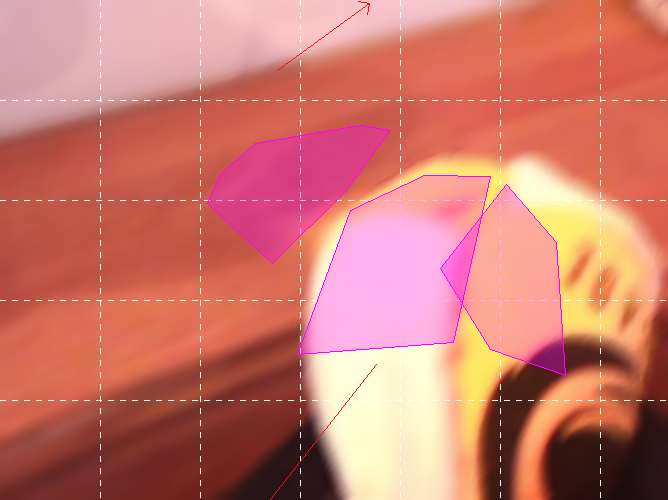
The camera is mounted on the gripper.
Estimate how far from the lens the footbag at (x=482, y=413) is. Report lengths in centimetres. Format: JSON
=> {"answer_cm": 8.8}
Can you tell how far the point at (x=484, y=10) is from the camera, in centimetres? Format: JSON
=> {"answer_cm": 57.9}
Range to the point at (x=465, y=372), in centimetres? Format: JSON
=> {"answer_cm": 8.8}
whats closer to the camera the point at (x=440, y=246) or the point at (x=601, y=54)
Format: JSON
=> {"answer": "point at (x=440, y=246)"}
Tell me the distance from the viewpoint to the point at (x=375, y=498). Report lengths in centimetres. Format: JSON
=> {"answer_cm": 9.1}
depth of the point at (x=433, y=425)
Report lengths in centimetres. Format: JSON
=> {"answer_cm": 8.8}
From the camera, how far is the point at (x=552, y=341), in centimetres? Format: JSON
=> {"answer_cm": 9.2}
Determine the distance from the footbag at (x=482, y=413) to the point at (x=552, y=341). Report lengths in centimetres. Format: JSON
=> {"answer_cm": 0.9}
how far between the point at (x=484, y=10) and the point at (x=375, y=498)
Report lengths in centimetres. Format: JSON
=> {"answer_cm": 51.7}
